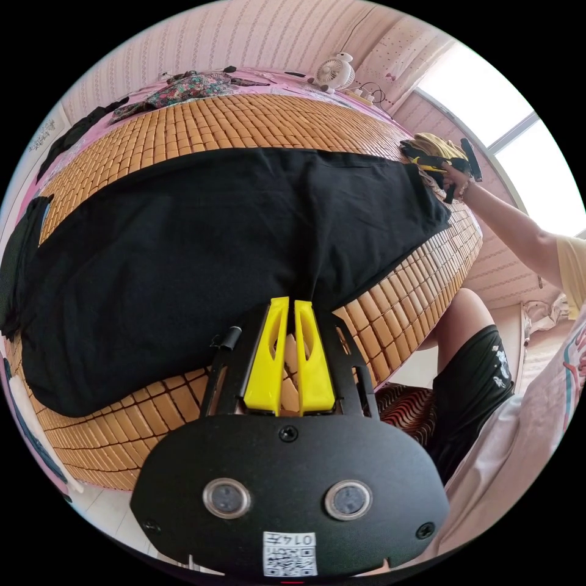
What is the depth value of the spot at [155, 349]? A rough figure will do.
Approximately 5 in.
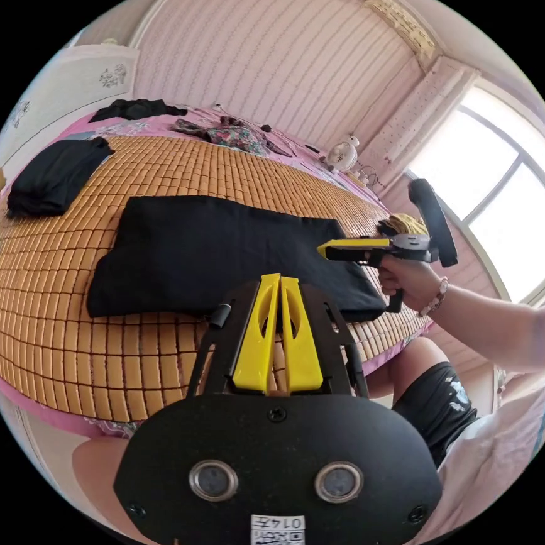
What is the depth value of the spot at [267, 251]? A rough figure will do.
Approximately 13 in.
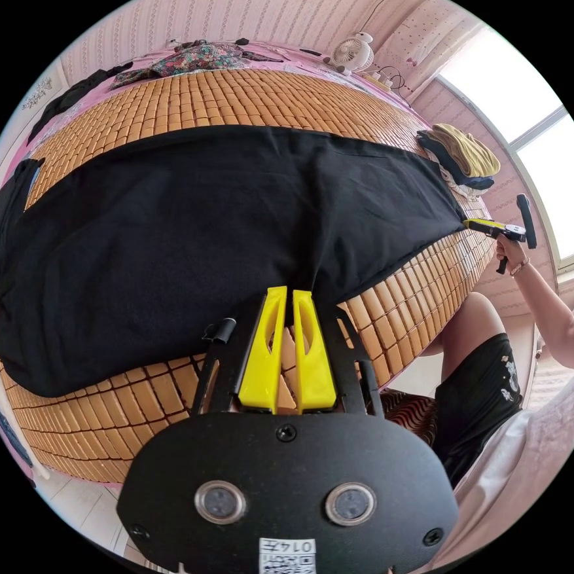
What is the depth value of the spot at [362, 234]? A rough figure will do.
Approximately 8 in.
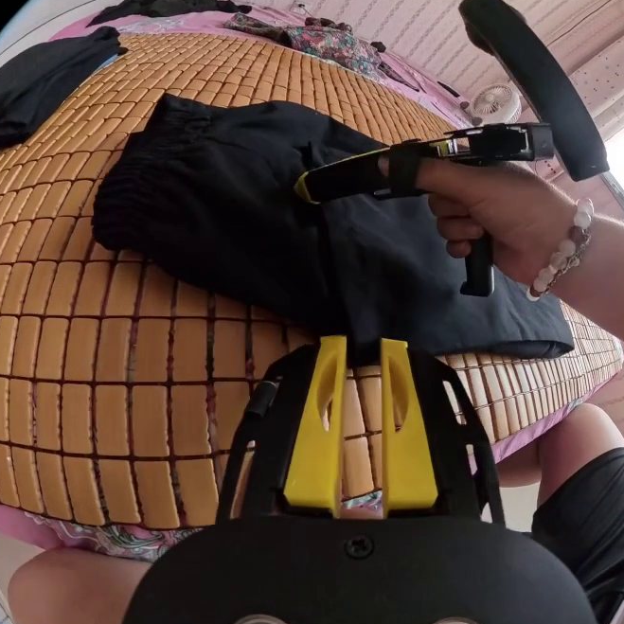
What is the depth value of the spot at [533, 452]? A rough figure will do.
Approximately 13 in.
